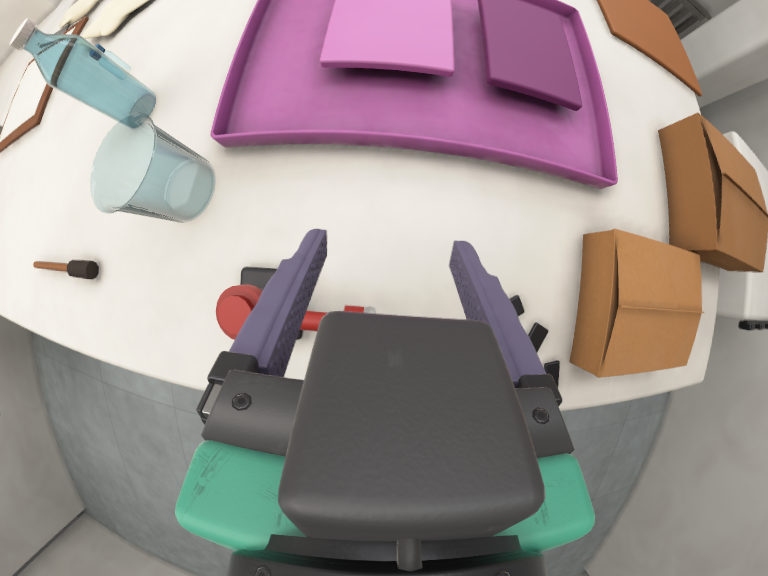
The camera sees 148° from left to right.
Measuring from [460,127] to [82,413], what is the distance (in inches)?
96.40

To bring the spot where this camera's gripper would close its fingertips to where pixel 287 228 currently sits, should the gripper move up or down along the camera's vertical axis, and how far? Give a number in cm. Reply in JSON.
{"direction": "up", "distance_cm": 4.2}

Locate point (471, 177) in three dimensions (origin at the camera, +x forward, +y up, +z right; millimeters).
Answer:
(311, 125, 99)

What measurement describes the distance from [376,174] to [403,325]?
29.0 cm

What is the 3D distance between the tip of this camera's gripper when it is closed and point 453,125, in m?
0.226

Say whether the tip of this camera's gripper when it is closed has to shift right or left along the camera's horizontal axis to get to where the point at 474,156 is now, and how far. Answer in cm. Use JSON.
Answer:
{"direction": "right", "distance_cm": 9.8}

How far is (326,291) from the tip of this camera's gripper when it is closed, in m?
0.164

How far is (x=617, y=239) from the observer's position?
0.835ft

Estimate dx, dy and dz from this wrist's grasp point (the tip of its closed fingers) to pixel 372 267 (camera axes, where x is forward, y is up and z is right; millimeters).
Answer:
(148, -1, -15)

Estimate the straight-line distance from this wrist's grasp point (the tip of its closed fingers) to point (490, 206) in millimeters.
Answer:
200

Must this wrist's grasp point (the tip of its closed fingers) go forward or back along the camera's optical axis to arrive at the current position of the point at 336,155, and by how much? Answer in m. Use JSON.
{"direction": "forward", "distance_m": 0.138}

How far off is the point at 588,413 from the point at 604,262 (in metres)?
1.362

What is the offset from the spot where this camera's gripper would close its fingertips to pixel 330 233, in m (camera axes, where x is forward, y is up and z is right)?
(0.144, 0.035, -0.061)

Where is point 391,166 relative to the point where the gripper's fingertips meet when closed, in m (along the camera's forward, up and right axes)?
(0.141, 0.110, 0.005)

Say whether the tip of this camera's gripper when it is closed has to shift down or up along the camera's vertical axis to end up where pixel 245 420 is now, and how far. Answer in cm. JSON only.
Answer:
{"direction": "down", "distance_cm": 5.0}

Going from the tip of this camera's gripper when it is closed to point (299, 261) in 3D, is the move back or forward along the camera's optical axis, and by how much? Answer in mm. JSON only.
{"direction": "back", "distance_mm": 40}

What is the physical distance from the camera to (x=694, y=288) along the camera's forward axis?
0.843 feet

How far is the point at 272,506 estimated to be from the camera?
0.125ft

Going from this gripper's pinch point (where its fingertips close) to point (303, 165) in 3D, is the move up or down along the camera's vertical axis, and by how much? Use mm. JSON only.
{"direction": "up", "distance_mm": 114}

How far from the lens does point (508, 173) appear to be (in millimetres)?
311
